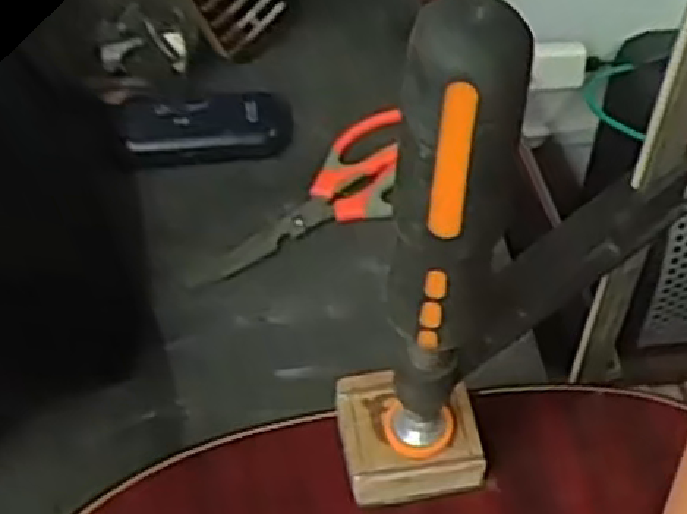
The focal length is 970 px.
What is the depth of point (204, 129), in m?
0.628
